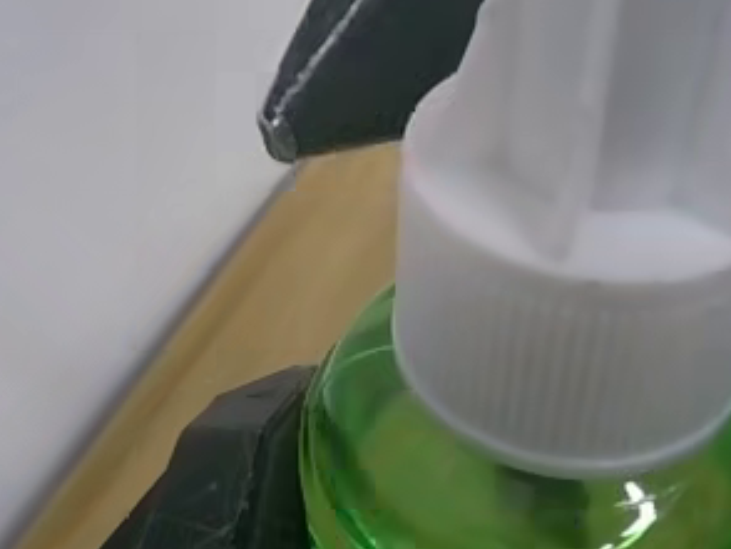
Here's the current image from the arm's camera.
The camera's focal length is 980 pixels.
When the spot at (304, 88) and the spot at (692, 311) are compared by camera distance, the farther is the spot at (304, 88).
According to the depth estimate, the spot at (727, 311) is 60mm from the camera.
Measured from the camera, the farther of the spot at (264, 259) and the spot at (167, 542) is the spot at (264, 259).
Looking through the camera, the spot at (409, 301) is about 68mm away.
